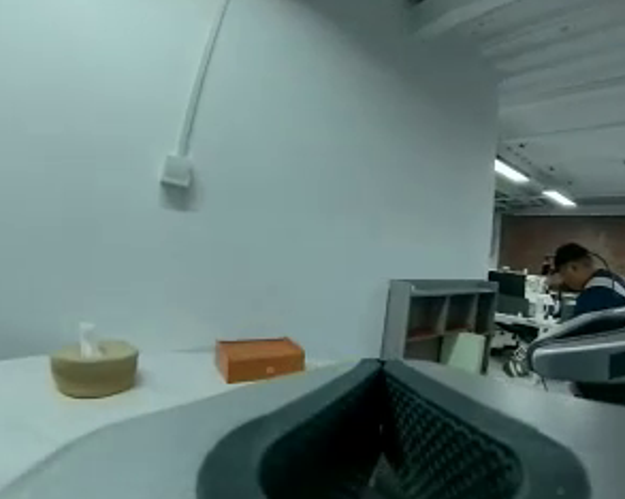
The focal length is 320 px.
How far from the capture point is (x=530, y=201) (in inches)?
174.33

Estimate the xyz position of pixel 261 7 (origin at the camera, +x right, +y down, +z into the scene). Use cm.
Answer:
(-24.0, -94.2, 107.7)

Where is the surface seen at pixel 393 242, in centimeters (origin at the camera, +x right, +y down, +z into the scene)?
(39.8, -3.3, 155.4)

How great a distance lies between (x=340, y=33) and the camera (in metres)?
1.26

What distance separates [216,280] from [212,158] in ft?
1.37

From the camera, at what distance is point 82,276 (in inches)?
36.28

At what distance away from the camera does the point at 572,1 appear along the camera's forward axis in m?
1.06

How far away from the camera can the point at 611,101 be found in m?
1.78

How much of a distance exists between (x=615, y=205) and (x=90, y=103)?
20.631 feet

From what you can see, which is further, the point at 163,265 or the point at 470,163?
the point at 470,163

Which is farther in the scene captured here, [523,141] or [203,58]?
[523,141]

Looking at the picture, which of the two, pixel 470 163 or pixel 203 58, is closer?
pixel 203 58

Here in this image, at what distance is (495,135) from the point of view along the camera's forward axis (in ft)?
6.60

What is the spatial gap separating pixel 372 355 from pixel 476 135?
5.106 feet

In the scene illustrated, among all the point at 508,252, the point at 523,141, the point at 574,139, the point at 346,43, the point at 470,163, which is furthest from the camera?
the point at 508,252

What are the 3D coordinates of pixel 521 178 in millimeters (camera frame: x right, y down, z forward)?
(2434, -809, 3192)

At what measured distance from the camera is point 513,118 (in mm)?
2624

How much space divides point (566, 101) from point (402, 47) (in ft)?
5.88

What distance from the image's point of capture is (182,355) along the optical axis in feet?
3.53

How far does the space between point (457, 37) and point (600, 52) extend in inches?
39.48

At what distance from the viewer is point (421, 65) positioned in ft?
5.06

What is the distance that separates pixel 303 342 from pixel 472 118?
1731mm

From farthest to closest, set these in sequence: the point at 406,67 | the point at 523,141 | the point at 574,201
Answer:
the point at 574,201 → the point at 523,141 → the point at 406,67
